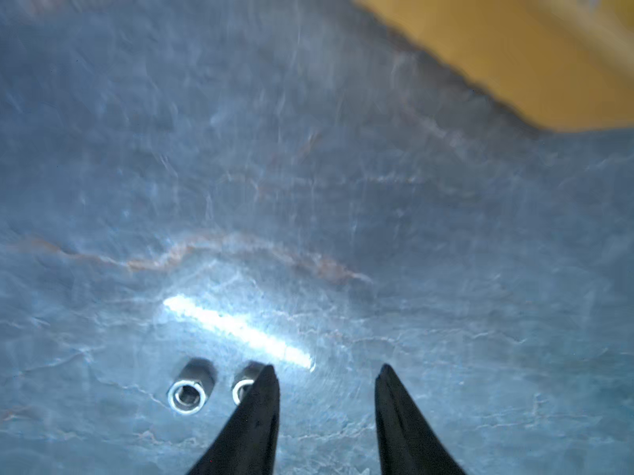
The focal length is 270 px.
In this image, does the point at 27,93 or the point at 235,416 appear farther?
the point at 27,93

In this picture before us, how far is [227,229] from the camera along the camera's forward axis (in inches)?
5.23

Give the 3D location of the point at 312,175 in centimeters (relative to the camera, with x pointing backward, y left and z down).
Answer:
(-13.1, 0.2, -2.8)

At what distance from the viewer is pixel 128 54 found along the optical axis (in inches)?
4.64

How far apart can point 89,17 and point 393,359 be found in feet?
0.688

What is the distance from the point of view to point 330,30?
0.394 ft

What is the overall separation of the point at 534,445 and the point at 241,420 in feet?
0.653

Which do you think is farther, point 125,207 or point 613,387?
point 613,387

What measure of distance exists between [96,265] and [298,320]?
0.335ft

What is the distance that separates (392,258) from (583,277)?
11.4 centimetres

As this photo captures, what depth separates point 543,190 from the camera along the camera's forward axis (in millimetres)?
138

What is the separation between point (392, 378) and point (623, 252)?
0.165 m

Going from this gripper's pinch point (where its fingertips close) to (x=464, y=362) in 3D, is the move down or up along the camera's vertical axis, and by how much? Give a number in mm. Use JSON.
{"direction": "down", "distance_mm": 19}

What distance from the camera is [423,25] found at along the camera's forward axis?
119 millimetres

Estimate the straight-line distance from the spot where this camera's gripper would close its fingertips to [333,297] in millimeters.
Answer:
50

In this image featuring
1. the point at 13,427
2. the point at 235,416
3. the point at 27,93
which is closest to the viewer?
the point at 235,416

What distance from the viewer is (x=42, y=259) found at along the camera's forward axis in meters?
0.131

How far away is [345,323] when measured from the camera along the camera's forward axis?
14.5 cm

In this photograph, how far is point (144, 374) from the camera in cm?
14.3

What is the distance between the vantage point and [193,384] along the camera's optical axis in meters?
0.139

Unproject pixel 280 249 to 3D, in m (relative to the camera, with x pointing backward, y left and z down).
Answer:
(-0.136, 0.018, 0.005)

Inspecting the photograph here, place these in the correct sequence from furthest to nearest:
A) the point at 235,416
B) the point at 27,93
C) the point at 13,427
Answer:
the point at 13,427 > the point at 27,93 > the point at 235,416

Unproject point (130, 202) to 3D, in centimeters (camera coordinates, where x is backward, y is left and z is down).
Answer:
(-12.8, 8.8, -1.5)

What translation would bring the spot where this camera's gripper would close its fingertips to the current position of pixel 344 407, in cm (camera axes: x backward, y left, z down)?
(-5.7, -1.3, 4.2)

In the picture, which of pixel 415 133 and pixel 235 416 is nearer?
pixel 235 416

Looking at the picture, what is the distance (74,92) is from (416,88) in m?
0.156

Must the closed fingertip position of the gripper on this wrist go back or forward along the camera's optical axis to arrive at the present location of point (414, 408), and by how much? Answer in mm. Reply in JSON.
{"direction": "back", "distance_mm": 21}
